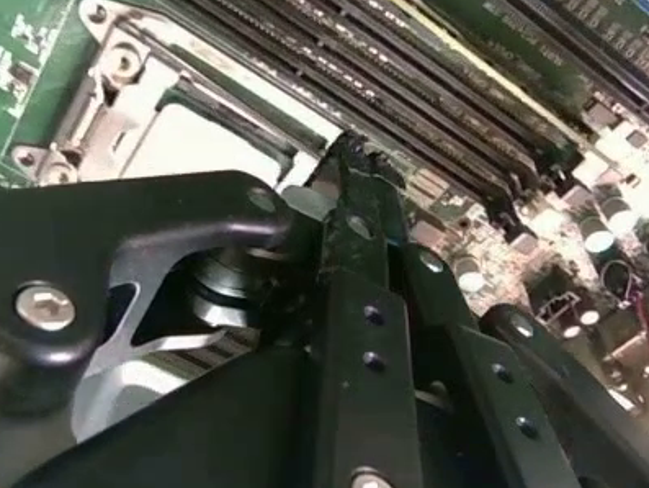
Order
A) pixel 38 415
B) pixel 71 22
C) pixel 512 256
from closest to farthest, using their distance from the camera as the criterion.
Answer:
pixel 38 415
pixel 71 22
pixel 512 256

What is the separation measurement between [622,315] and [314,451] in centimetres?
18.8

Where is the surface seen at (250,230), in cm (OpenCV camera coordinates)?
(-1.2, -0.2, 10.2)

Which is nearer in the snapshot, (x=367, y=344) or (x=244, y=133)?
(x=367, y=344)

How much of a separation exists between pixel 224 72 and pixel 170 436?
0.130 meters

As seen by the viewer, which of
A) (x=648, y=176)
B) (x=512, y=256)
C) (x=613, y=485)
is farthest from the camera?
(x=512, y=256)

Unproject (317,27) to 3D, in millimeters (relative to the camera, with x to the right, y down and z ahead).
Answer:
(-2, -57, 168)

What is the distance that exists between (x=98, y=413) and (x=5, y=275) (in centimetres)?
17.6

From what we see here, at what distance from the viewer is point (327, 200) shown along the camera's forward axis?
136 millimetres

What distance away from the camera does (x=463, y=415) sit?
87 mm

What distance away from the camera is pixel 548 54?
173 millimetres

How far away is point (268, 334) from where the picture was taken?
0.109 m

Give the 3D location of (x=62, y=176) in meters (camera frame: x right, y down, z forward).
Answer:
(-0.081, -0.021, 0.197)

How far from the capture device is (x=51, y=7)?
170mm

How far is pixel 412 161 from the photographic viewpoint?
196mm

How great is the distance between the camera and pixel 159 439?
6.7cm

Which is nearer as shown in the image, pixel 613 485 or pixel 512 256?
pixel 613 485

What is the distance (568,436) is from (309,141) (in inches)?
4.54

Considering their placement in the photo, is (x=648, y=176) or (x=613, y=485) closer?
(x=613, y=485)

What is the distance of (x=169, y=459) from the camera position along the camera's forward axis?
0.214 ft

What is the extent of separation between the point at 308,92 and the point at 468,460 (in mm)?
123

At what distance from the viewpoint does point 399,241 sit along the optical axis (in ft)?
0.413

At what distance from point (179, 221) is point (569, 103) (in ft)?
0.431
